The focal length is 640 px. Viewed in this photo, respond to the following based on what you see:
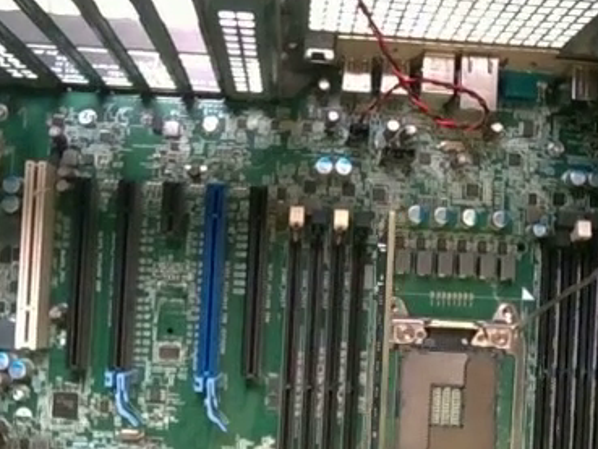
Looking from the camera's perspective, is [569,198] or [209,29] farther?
[569,198]

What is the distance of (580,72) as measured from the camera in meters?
0.297

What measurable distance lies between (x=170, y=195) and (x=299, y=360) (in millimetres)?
99

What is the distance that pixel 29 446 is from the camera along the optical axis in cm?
29.7

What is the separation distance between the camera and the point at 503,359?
0.306 m

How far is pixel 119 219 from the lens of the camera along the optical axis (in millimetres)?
307

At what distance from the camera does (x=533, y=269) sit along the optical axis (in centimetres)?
31.2

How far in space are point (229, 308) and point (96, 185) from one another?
0.086 m

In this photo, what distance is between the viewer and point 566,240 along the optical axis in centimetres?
29.5

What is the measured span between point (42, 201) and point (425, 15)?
0.606 ft

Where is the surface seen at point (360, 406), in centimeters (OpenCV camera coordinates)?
(3.0, 8.8, 30.1)

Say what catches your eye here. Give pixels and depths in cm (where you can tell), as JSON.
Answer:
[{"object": "ram", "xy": [388, 368]}, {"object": "CPU socket", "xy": [448, 401], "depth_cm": 30.2}]

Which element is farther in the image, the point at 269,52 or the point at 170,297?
the point at 170,297

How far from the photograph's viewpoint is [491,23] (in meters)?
0.266

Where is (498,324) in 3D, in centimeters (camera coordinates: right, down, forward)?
(9.8, 4.9, 30.5)

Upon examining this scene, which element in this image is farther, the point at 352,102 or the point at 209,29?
the point at 352,102

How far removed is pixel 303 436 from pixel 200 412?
0.051 metres

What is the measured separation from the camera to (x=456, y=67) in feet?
0.979
